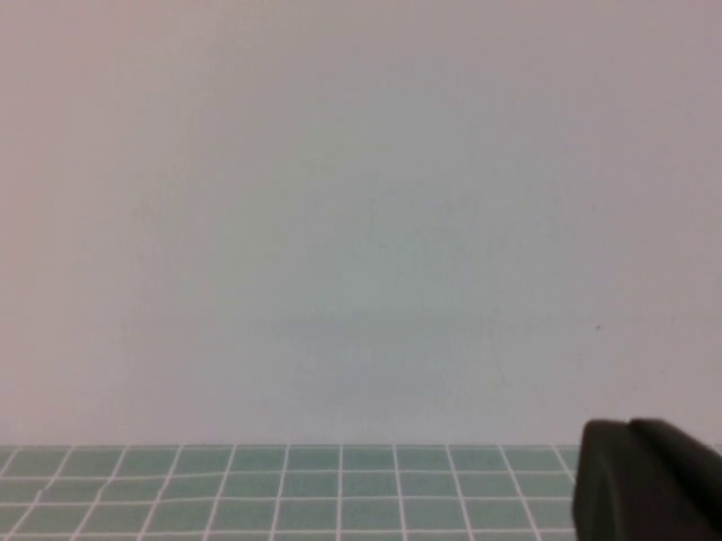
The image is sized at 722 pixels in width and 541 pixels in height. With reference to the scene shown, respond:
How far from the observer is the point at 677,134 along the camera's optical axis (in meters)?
0.56

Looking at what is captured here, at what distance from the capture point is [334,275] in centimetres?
58.5

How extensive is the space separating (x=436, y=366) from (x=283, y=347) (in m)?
0.14

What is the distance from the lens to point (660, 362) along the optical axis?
609mm

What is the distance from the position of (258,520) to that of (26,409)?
25.3 cm

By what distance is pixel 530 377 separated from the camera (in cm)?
61.3

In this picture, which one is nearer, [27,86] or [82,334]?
[27,86]

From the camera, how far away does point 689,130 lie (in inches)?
21.86

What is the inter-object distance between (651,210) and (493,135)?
0.15 meters

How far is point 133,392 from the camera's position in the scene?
0.61m

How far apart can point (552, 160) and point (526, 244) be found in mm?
72

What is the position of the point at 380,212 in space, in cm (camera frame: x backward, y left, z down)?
(-57.0, -2.4, -5.7)

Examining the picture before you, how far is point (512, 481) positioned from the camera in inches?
22.37

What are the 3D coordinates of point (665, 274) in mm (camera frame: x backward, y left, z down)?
(-588, -267, -5)

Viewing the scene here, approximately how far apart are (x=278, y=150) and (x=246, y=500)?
0.28 meters

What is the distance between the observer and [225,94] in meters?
0.54

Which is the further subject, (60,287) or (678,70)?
(60,287)

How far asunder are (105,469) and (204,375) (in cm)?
11.2

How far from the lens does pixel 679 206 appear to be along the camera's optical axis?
0.57m

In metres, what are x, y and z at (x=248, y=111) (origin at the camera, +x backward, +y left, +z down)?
(-0.547, 0.083, -0.136)

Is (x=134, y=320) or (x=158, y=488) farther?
(x=134, y=320)
